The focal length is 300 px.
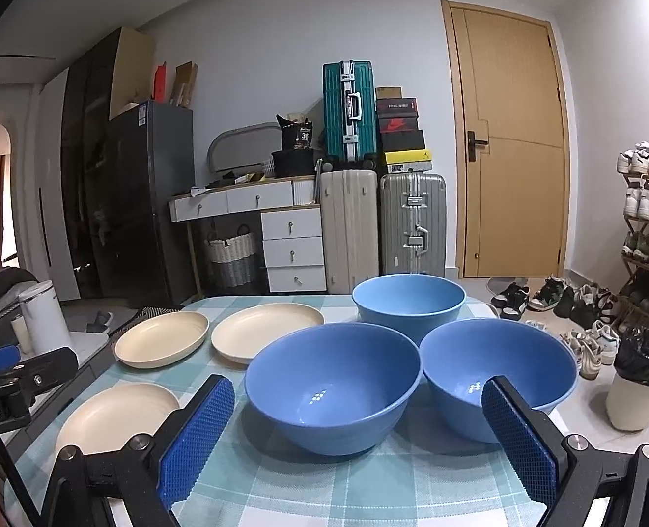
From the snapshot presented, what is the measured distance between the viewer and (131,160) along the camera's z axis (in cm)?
165.0

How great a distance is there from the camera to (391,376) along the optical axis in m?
0.287

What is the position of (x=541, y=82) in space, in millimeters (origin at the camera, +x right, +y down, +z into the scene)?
(1534, -1429, 1507)

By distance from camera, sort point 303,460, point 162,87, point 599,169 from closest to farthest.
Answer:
point 303,460 → point 599,169 → point 162,87

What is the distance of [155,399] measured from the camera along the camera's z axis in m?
0.310

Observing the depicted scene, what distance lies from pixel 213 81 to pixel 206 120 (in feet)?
1.080

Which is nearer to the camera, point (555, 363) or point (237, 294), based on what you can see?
point (555, 363)

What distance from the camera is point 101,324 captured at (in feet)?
5.219

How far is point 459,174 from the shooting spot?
6.025 feet

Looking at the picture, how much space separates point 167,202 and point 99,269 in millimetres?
963

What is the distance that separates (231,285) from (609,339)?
201.0 centimetres

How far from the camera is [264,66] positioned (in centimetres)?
184.3

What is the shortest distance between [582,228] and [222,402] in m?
2.490

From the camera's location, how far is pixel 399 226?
150.7cm

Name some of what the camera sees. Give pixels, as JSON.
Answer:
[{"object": "bin", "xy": [641, 377]}]

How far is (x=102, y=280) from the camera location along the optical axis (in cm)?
203.2

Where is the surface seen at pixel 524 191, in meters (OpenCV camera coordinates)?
(1.402, -0.559, 1.769)

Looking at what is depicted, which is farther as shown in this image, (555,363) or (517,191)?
(517,191)
